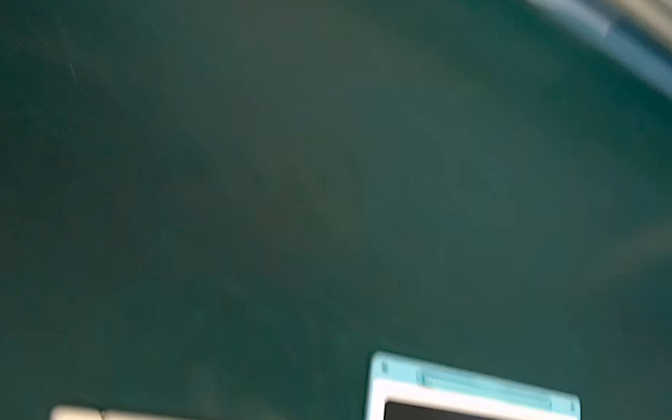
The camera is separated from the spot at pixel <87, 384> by 25 cm.
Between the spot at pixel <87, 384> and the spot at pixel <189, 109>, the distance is 15 cm.
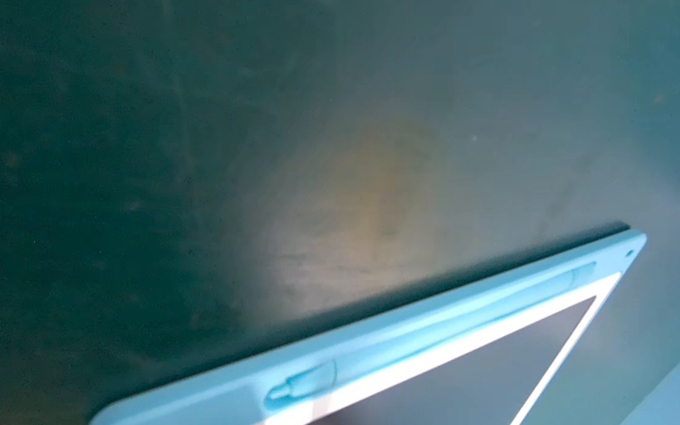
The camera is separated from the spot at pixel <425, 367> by 12 cm.
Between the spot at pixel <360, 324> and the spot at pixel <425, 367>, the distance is 3 cm.
